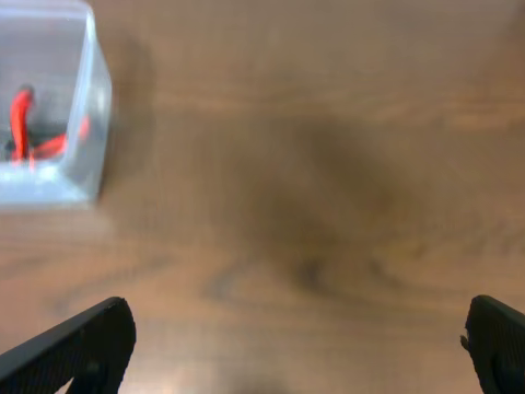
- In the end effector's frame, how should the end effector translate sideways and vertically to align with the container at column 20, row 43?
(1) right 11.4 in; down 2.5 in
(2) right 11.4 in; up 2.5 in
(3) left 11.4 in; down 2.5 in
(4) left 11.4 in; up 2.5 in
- 4
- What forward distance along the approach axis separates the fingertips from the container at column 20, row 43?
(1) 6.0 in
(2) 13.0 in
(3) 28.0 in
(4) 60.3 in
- 2
